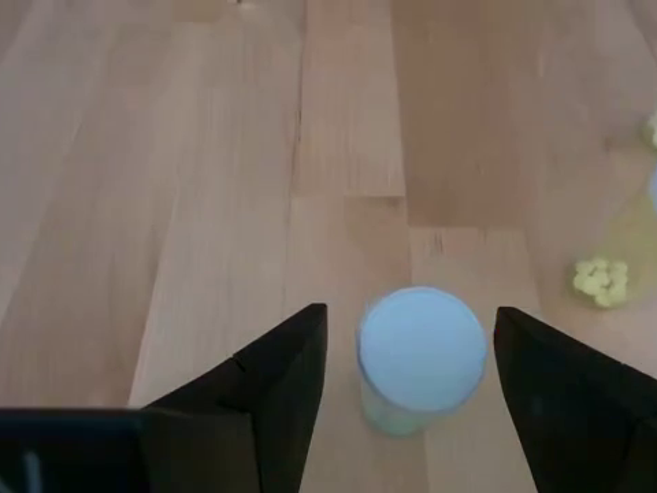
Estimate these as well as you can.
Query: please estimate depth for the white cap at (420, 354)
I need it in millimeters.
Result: 88 millimeters or so.
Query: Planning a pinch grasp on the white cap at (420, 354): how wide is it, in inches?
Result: Around 1.0 inches across.
